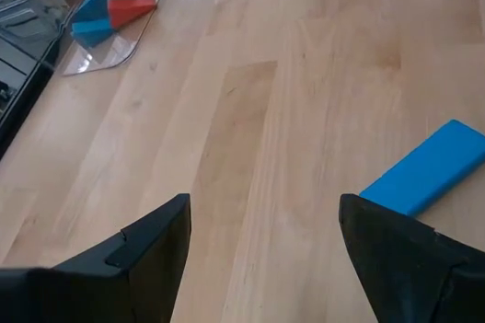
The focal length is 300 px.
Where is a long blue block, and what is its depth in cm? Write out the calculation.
Position in the image: (453, 152)
Endpoints: (412, 151), (445, 191)
Span in pixels = √((445 − 412)² + (191 − 151)²) = 52 px
True span ≈ 2.6 cm
Depth = focal length × true span ÷ span in pixels = 300 × 2.6 ÷ 52 = 15.0 cm
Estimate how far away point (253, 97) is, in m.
0.250
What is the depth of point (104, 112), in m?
0.330
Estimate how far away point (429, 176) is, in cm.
15.3
